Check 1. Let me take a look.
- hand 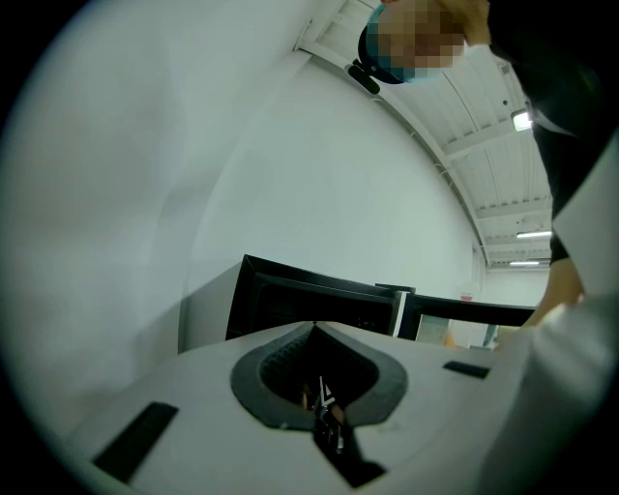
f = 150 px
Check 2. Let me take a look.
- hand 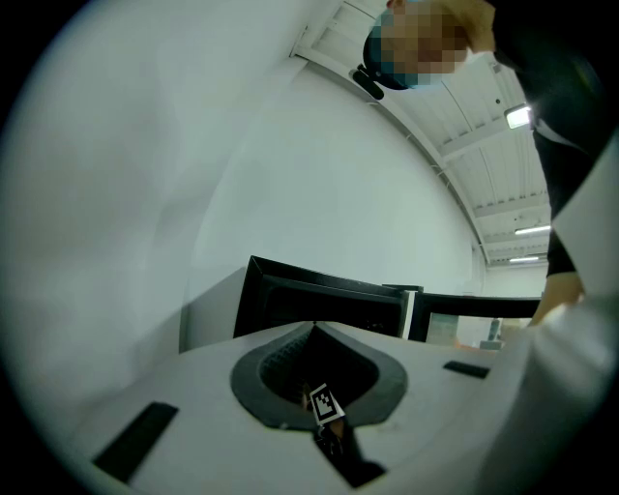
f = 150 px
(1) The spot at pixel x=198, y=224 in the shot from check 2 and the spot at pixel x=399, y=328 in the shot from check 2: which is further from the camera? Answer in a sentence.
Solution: The spot at pixel x=198, y=224 in the shot from check 2 is the farther one.
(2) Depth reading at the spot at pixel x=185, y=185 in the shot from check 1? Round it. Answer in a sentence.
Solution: It's roughly 40 cm from the lens.
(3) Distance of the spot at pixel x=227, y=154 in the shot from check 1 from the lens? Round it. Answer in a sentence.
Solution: I'd say 47 cm.
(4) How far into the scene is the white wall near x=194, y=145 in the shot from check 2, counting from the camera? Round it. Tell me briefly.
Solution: Roughly 40 cm.
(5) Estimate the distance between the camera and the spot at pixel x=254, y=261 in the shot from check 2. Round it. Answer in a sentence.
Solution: The camera is 20 cm from the spot at pixel x=254, y=261 in the shot from check 2.
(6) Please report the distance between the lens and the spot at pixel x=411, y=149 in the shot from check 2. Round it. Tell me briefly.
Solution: Roughly 129 cm.
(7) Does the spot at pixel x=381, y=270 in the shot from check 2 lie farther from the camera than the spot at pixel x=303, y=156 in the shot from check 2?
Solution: yes
